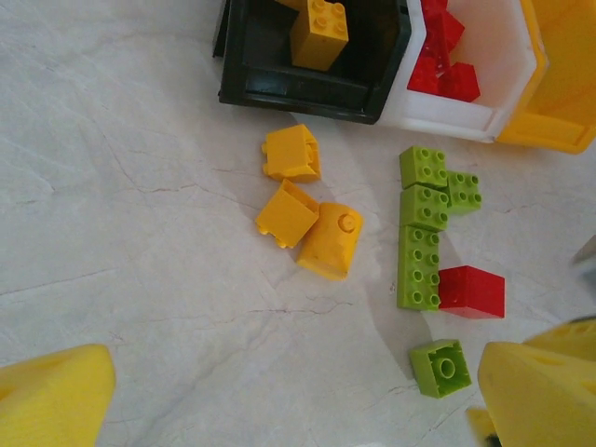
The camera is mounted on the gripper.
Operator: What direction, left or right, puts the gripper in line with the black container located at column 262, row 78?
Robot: left
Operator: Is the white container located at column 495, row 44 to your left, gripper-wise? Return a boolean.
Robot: false
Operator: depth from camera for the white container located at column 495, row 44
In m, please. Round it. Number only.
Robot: 0.31
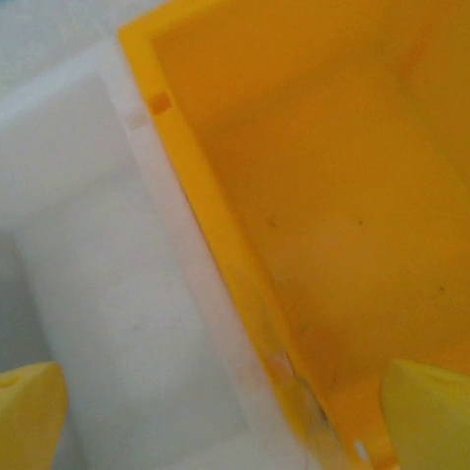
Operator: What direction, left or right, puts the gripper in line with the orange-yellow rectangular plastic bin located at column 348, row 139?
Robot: right
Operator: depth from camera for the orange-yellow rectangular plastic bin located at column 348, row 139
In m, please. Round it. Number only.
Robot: 0.19
